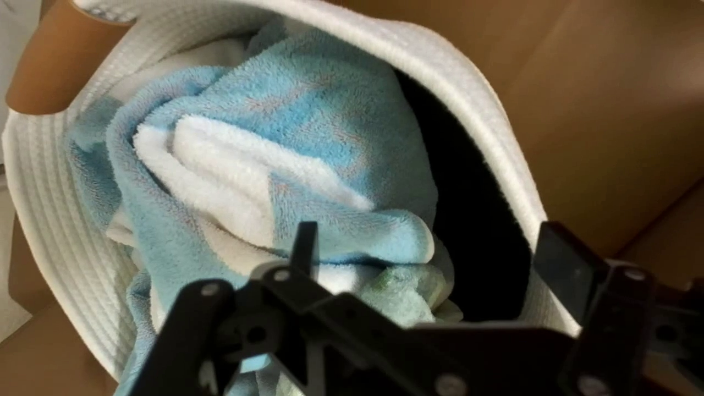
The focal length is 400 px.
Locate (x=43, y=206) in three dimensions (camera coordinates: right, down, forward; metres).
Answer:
(-0.256, 0.006, 0.332)

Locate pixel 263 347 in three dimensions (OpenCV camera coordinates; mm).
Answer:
(-26, 43, 116)

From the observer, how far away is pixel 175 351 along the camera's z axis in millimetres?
86

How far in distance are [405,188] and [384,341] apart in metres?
0.193

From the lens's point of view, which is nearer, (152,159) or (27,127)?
(152,159)

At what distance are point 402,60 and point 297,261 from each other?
9.7 cm

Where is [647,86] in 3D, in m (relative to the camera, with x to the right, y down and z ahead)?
(0.317, -0.123, 0.439)

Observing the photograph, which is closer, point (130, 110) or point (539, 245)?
point (539, 245)

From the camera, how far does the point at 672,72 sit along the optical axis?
1.416 ft

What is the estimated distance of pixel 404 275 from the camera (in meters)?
0.256

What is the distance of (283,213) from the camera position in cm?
22.0

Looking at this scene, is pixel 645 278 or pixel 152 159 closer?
pixel 645 278

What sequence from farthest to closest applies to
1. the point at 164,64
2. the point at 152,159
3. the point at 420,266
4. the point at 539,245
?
the point at 164,64
the point at 420,266
the point at 152,159
the point at 539,245

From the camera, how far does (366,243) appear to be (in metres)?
0.235

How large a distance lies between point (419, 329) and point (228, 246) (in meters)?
0.151

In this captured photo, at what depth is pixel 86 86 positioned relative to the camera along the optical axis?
293 millimetres

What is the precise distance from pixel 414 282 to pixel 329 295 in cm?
16.6

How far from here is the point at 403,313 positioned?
0.250 meters

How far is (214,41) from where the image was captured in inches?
11.99

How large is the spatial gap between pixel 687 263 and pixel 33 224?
62.4 cm

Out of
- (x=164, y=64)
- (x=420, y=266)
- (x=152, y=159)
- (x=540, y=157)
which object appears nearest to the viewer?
(x=152, y=159)

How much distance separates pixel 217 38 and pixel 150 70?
5.4 centimetres

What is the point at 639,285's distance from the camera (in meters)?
0.112
